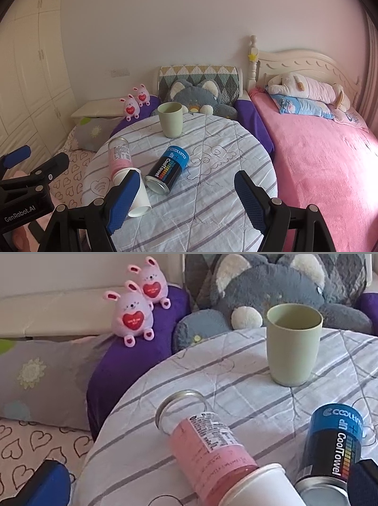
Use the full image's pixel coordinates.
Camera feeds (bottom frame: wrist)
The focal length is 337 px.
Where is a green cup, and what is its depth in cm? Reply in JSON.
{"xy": [294, 344], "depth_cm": 43.7}
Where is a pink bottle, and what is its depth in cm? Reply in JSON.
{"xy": [208, 457], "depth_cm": 31.1}
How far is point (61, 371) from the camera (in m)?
1.04
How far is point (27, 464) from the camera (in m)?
0.90
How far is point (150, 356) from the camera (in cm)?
85.4
